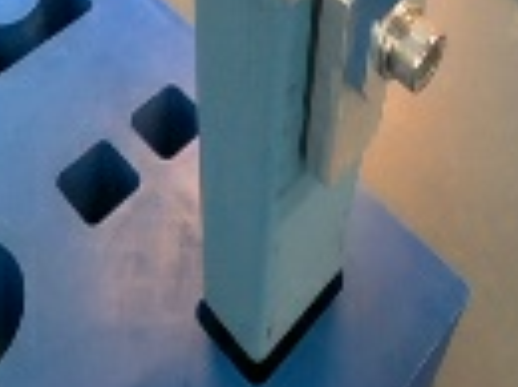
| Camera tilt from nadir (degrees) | 40 degrees |
